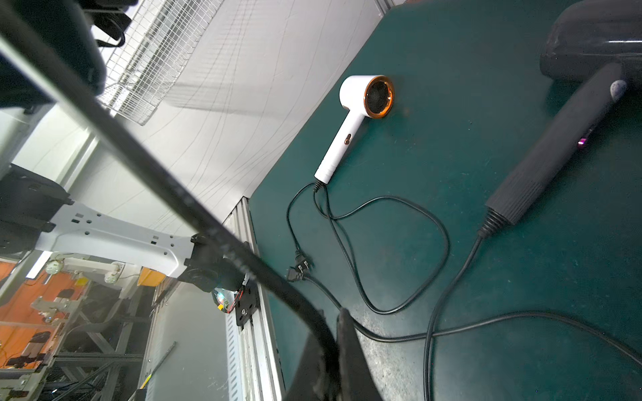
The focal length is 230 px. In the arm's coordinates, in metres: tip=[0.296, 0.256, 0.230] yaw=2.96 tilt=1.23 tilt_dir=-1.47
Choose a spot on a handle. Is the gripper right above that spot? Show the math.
Handle: pixel (596, 96)
Going straight down, the gripper lands at: (462, 361)
Gap right in the picture ≈ 0.200 m
Gap up in the picture ≈ 0.195 m
Picture right, in the arm's axes = (cos(yaw), sin(yaw)) = (cos(2.96), sin(2.96)) = (-0.984, 0.181)
Picture up, in the arm's axes = (-sin(yaw), cos(yaw)) = (-0.181, -0.984)
Move = gap right × picture right + gap up × picture up = 0.200 × (-0.984, 0.181) + 0.195 × (-0.181, -0.984) = (-0.232, -0.156) m
Goal = tip + move = (0.296, 0.256) + (-0.232, -0.156) = (0.064, 0.100) m
Distance to move = √((-0.232)² + (-0.156)²) = 0.280 m
Lined up (within 0.02 m)? 0.280 ≥ 0.02, so no
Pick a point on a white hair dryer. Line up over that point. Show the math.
White hair dryer: pixel (366, 92)
Going straight down, the gripper lands at: (462, 361)
Gap right in the picture ≈ -0.025 m
Gap up in the picture ≈ 0.407 m
Picture right, in the arm's axes = (cos(yaw), sin(yaw)) = (cos(2.96), sin(2.96)) = (-0.984, 0.181)
Picture up, in the arm's axes = (-sin(yaw), cos(yaw)) = (-0.181, -0.984)
Move = gap right × picture right + gap up × picture up = -0.025 × (-0.984, 0.181) + 0.407 × (-0.181, -0.984) = (-0.049, -0.405) m
Goal = tip + move = (0.296, 0.256) + (-0.049, -0.405) = (0.247, -0.149) m
Distance to move = √((-0.049)² + (-0.405)²) = 0.408 m
Already lined up (within 0.02 m)? 0.408 ≥ 0.02, so no
